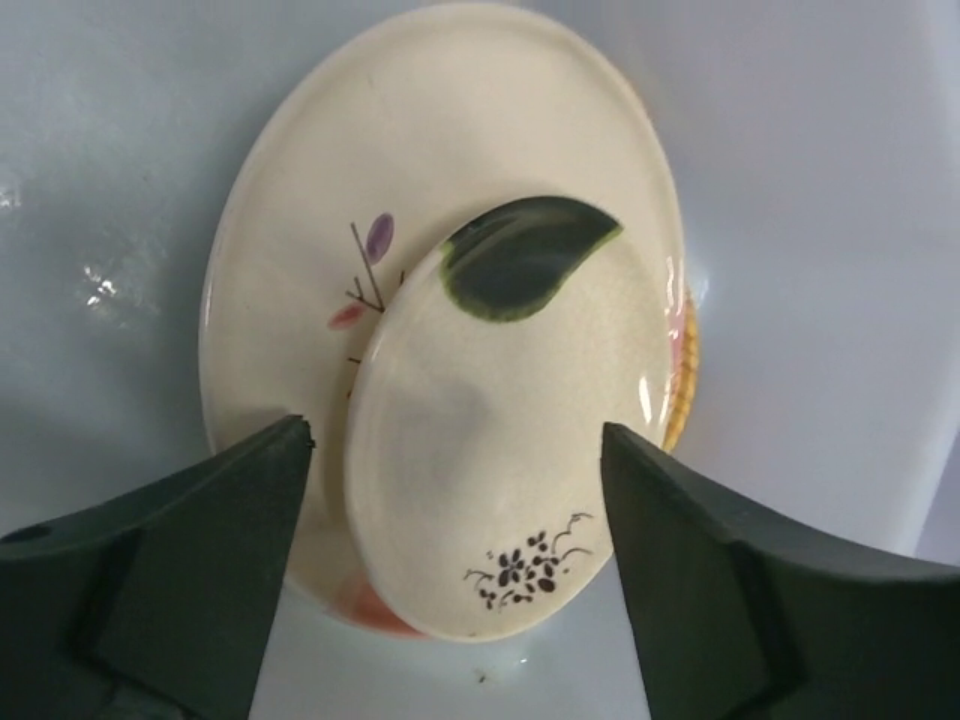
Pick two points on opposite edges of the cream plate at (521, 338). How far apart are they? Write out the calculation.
True size ~ 14.9 cm
Opposite edges: (411, 625), (596, 210)
Size in the image = sqrt((596 - 411)**2 + (625 - 210)**2) = 454 px
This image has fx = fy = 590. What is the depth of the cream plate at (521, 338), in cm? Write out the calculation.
Distance = focal length * true size / size in the image = 590 * 14.9 / 454 = 19.4 cm
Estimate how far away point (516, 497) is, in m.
0.21
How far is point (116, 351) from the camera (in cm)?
16.4
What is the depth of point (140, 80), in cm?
15.6
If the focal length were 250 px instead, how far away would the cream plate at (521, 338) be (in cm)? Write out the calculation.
Distance = focal length * true size / size in the image = 250 * 14.9 / 454 = 8.2 cm
